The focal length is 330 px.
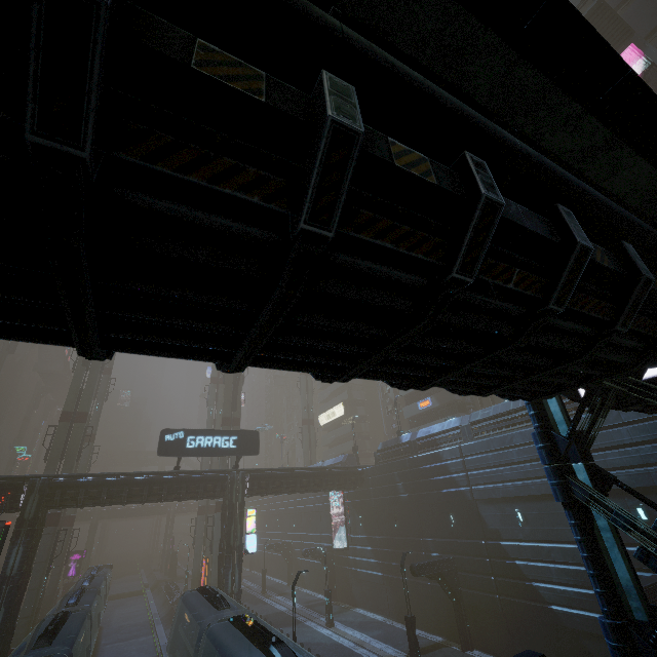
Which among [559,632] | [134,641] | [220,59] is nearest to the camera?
[220,59]

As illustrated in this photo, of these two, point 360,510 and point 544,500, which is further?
point 360,510

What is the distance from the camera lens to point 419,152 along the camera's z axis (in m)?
2.85

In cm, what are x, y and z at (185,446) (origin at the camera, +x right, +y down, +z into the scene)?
(-1104, 906, 2533)

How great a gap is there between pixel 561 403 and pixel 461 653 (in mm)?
23085

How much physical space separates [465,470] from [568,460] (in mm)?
19298

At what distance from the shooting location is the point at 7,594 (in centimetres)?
1978

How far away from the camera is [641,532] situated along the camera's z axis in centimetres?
523

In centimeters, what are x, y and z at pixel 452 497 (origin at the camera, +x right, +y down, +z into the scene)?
(907, 1238, 2408)

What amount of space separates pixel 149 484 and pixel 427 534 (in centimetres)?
2192

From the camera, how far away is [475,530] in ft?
73.0

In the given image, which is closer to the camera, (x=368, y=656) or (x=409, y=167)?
(x=409, y=167)

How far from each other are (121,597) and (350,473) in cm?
4748

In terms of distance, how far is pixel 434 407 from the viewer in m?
39.5

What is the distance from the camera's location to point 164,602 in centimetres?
4284

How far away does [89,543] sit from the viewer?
61875mm

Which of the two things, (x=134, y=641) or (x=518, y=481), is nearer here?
(x=518, y=481)

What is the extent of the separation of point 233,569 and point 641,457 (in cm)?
2941

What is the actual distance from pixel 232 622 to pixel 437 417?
31340mm

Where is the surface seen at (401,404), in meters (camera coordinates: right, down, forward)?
(10.86, 11.32, 48.62)

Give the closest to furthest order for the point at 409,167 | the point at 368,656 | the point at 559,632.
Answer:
the point at 409,167, the point at 559,632, the point at 368,656

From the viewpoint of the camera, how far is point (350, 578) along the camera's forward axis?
33438 mm

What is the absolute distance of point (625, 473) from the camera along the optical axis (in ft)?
51.6
